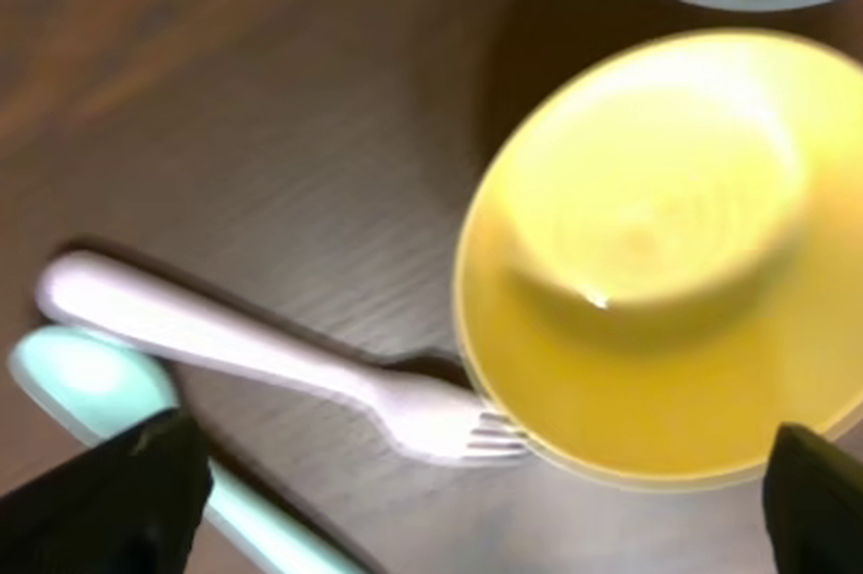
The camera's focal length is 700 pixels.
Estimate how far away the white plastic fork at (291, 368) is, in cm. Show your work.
Real size ≈ 15.8 cm
Endpoints: (42, 276), (524, 455)
Size in the image = √((524 - 42)² + (455 - 276)²) = 514 px
Depth = focal length · real size / size in the image = 700 · 15.8 / 514 = 21.5 cm
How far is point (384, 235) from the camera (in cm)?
20.5
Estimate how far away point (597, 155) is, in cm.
19.7
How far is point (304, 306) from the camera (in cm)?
21.2
